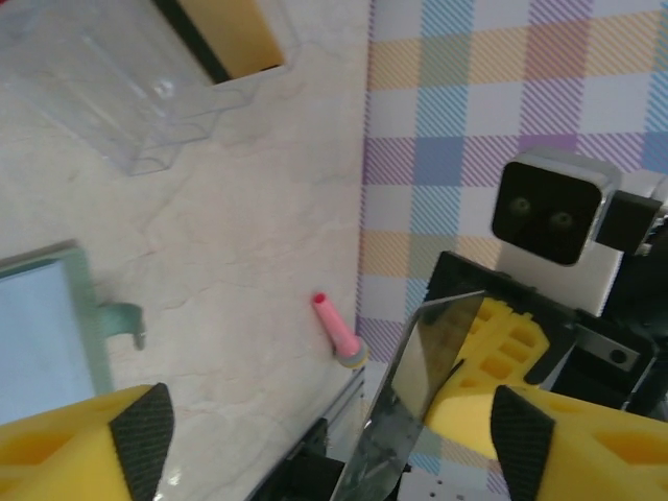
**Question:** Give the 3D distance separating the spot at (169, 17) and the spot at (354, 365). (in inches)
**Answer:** Somewhere around 21.1 inches.

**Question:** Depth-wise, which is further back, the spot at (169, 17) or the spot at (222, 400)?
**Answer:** Farther: the spot at (222, 400)

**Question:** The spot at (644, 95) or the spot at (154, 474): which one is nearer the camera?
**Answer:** The spot at (154, 474) is closest.

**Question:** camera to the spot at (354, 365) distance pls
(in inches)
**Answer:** The spot at (354, 365) sits about 25.2 inches away.

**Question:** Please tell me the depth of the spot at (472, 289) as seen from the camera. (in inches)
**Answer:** Approximately 7.8 inches.

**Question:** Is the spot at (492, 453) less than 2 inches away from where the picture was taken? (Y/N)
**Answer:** N

